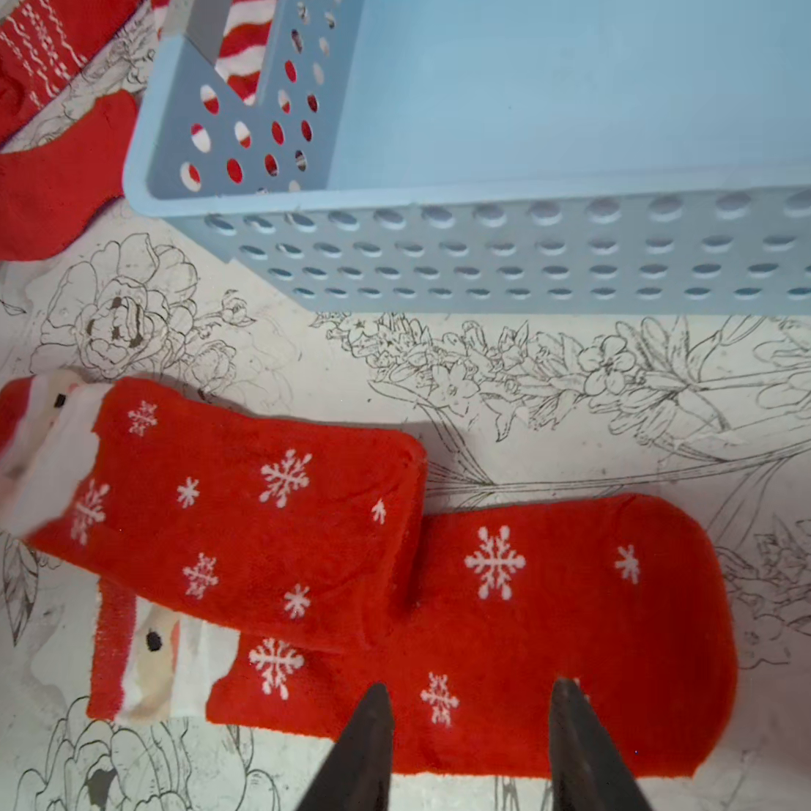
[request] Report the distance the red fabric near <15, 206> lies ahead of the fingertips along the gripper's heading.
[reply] 9.7 inches
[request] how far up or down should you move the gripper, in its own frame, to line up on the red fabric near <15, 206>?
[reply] 2.7 inches up
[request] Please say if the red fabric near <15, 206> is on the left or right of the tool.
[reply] left
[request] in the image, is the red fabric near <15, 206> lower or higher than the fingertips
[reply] higher
